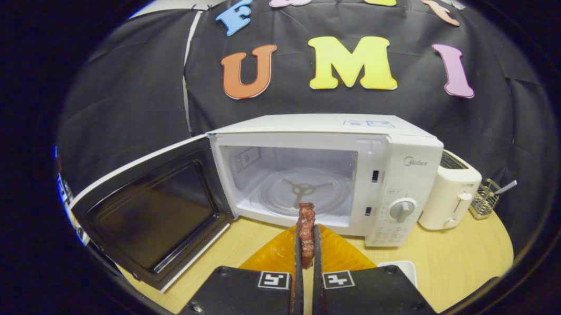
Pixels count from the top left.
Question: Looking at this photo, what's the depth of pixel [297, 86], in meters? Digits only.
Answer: 0.652

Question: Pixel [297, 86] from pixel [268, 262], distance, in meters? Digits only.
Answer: 0.707

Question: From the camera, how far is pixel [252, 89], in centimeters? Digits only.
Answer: 72.9

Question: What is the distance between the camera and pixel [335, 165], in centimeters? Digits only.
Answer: 54.6

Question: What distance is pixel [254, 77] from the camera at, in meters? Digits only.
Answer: 0.702

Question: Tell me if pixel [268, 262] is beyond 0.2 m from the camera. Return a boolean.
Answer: False

